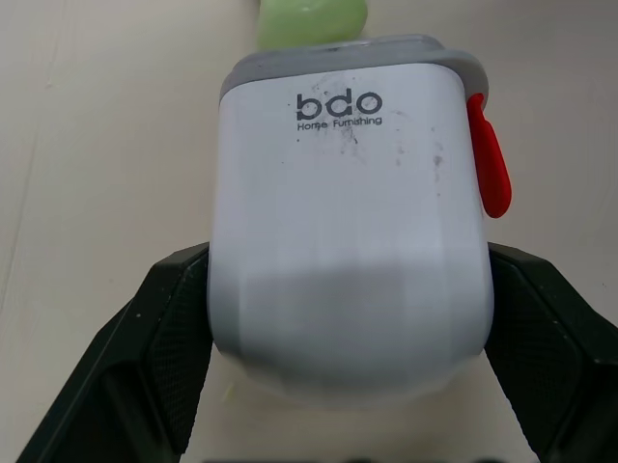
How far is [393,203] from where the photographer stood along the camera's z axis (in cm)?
7.8

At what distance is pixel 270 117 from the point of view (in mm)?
88

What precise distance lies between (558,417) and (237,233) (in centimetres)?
6.7

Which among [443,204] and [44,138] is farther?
[44,138]

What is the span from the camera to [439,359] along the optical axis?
7.1 cm

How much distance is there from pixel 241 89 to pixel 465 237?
6.2 centimetres

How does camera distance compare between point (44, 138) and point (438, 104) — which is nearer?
point (438, 104)

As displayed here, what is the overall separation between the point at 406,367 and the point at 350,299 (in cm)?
1.6

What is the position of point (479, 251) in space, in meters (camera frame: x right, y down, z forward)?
(0.034, 0.004, 0.077)

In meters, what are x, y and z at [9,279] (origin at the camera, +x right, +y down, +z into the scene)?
(-0.140, 0.023, 0.175)

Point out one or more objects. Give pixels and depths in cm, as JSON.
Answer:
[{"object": "red latch", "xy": [489, 164], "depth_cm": 10.2}]

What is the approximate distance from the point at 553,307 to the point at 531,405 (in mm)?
20

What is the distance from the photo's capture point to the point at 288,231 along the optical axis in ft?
0.26

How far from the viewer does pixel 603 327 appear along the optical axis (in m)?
0.06

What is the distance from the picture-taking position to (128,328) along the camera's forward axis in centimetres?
6.2

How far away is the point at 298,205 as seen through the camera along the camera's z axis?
0.262 feet

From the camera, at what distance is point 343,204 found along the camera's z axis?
7.9cm

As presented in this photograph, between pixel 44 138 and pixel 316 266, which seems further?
pixel 44 138
